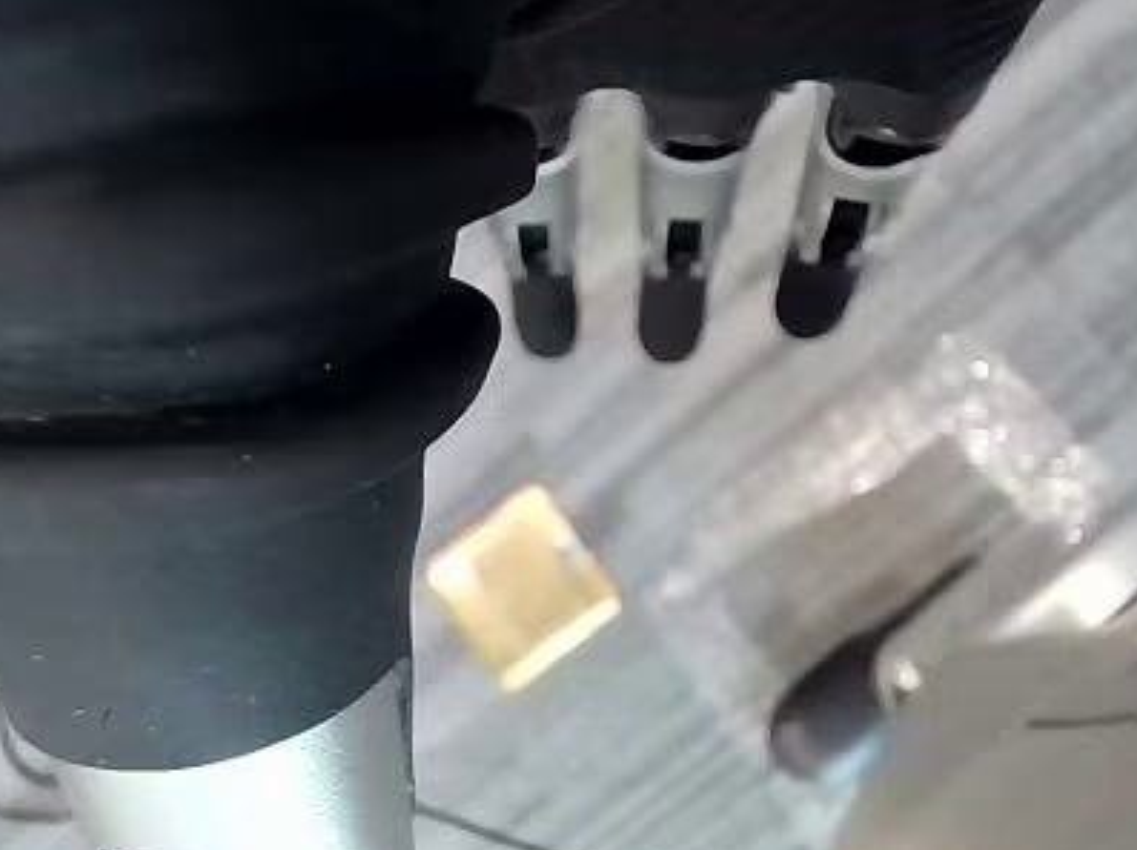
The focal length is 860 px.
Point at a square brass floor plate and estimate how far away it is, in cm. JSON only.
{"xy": [525, 590], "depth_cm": 58.5}
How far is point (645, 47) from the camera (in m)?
0.079
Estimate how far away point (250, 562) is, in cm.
6.0
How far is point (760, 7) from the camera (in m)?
0.075
